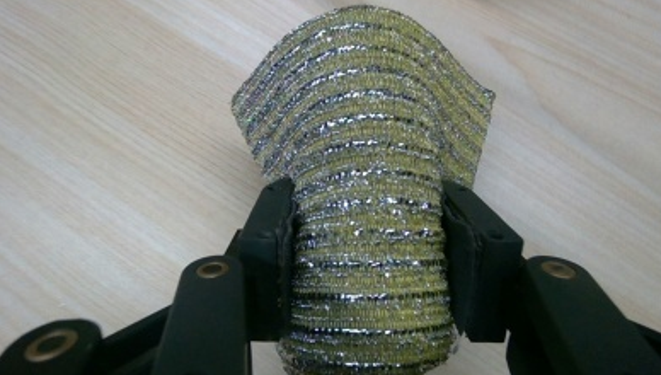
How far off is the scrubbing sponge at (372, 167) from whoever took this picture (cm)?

8 centimetres.

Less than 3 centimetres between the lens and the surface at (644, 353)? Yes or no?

No.

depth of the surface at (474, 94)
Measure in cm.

11 centimetres.

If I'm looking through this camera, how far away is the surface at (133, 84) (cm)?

16 centimetres.

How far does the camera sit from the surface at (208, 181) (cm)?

15 centimetres.

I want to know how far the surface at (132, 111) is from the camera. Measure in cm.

16 centimetres.

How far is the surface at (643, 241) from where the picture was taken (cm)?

14 centimetres.

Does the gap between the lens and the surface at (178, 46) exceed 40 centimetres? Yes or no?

No.

